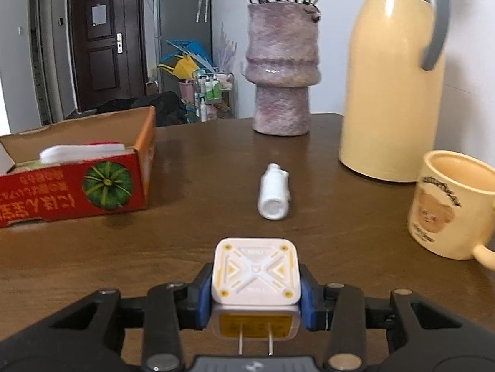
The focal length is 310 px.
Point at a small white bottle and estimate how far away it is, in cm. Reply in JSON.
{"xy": [274, 191], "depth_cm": 32.4}
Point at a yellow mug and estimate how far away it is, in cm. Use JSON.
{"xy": [463, 205], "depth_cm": 22.9}
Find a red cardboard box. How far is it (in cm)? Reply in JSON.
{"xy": [46, 197], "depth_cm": 29.8}
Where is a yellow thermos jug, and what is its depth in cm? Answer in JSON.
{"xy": [396, 72], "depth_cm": 33.0}
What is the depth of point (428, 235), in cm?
26.7
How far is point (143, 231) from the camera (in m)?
0.30
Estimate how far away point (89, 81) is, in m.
3.99
